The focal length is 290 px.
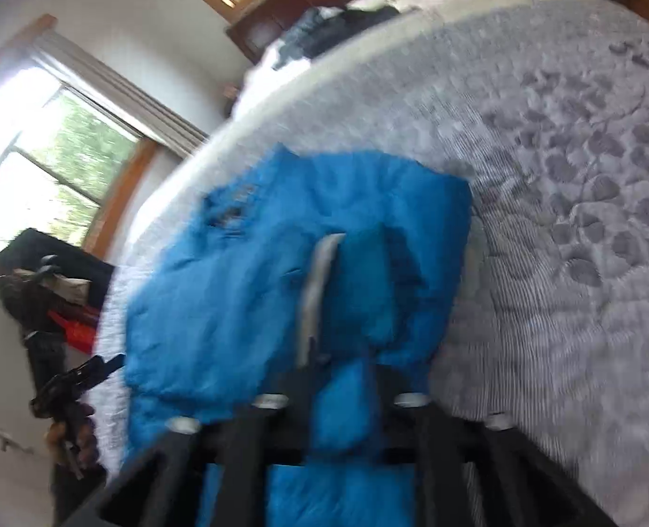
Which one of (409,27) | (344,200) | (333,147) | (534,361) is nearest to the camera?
(534,361)

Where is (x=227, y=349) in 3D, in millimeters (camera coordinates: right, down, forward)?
(-61, 53, 170)

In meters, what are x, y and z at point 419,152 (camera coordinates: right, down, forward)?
(0.068, -0.080, 0.190)

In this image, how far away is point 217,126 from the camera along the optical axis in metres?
2.397

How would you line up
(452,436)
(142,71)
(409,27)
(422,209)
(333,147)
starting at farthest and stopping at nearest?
1. (142,71)
2. (409,27)
3. (333,147)
4. (422,209)
5. (452,436)

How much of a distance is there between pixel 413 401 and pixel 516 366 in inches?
2.65

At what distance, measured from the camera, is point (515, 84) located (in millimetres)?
158

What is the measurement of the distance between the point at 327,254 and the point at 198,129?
7.883 feet

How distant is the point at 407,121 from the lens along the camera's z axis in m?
0.212

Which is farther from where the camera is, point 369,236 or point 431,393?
point 369,236

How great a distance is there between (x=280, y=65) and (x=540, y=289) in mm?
2232

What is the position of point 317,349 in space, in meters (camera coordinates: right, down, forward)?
(-0.003, 0.042, 0.139)

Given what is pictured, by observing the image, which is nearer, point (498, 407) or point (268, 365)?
point (498, 407)

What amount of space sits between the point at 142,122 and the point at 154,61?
923mm

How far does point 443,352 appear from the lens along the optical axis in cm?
12.8

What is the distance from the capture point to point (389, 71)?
0.266m

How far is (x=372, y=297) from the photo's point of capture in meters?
0.132

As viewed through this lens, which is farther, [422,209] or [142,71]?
[142,71]

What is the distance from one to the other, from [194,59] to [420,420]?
11.060 ft

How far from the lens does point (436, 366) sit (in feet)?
0.417

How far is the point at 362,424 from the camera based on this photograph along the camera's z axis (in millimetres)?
114

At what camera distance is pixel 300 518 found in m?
0.105

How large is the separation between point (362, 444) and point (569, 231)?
0.146 m
